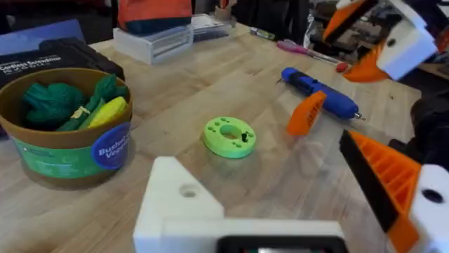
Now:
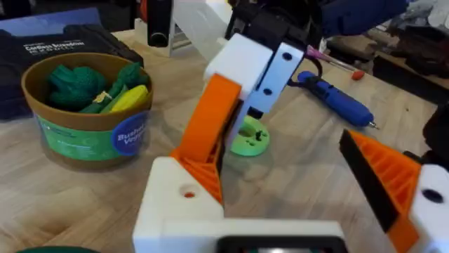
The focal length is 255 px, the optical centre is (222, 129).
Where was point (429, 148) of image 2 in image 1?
[414, 135]
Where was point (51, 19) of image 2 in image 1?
[30, 34]
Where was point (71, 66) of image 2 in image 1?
[46, 83]
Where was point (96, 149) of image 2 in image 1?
[77, 166]
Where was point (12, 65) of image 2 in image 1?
out of view
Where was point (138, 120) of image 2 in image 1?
[119, 132]
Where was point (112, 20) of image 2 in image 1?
[94, 31]
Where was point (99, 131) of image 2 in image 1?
[78, 148]
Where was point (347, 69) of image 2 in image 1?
[331, 62]
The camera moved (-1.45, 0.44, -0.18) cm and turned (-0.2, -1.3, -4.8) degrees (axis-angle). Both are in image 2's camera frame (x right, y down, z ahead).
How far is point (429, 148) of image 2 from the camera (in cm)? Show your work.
Same point in image 1: (414, 135)
Lens distortion: small
Without the rotation = (414, 135) rotated by (0.2, 1.3, 4.8) degrees = (422, 151)
Parallax in x = 422 - 429 = -7 px, too small to triangulate
Estimated depth ≈ 56.5 cm
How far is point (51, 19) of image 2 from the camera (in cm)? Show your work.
Same point in image 1: (30, 34)
Lens distortion: small
Without the rotation = (30, 34) rotated by (0.2, 1.3, 4.8) degrees = (47, 19)
Parallax in x = 47 - 51 = -4 px, too small to triangulate
Estimated depth ≈ 133.7 cm
